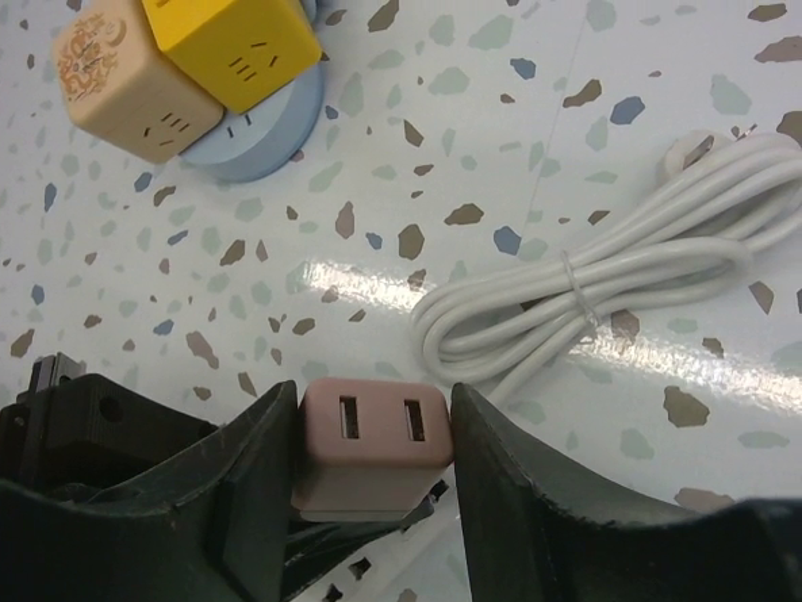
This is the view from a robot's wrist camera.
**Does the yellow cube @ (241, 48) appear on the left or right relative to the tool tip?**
Left for the yellow cube @ (241, 48).

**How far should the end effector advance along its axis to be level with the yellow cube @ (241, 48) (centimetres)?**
I'd say 18.2 centimetres.

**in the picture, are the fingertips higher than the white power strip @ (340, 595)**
Yes.

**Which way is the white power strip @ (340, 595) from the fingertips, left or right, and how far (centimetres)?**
From here, 1.6 centimetres left.

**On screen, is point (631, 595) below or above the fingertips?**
In the photo, point (631, 595) is below the fingertips.

